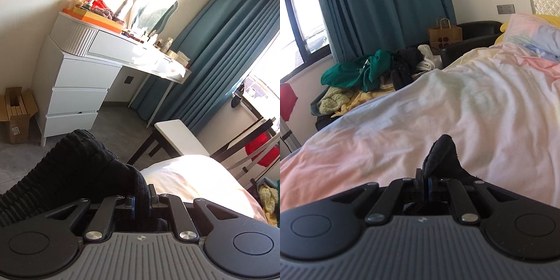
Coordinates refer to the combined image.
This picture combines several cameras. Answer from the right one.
Q: The pastel bedsheet @ x=442, y=103 and the spot at pixel x=465, y=120: which of them is farther from the lens? Answer in a sentence.
A: The pastel bedsheet @ x=442, y=103 is the more distant one.
Q: Tell me how far into the scene the spot at pixel x=461, y=46 sits, measured from the camera. (in centimeters) No need to be exact. Answer in a sentence.
A: The spot at pixel x=461, y=46 sits about 80 centimetres away.
Q: the depth at the spot at pixel x=333, y=180? (in centimeters) No need to be exact. Answer in a sentence.
A: That's 27 centimetres.
Q: Find the depth of the spot at pixel x=444, y=29. (in centimeters) No need to be exact. Answer in a sentence.
A: The spot at pixel x=444, y=29 sits about 113 centimetres away.
Q: how far away is the spot at pixel x=500, y=71 from the camera in this shot
(in centimeters) No need to be exact. Answer in a sentence.
A: The camera is 36 centimetres from the spot at pixel x=500, y=71.
Q: When you look at this picture and think about how far things are from the camera, which would you say is nearer, the spot at pixel x=545, y=168 or the spot at pixel x=413, y=150? Tell me briefly.
A: The spot at pixel x=545, y=168, it seems.
Q: Estimate, in the real 3D scene, the distance from the spot at pixel x=333, y=180 to the spot at pixel x=500, y=71. (in centimeters) No need to be exact. Tell me briefly.
A: Roughly 47 centimetres.
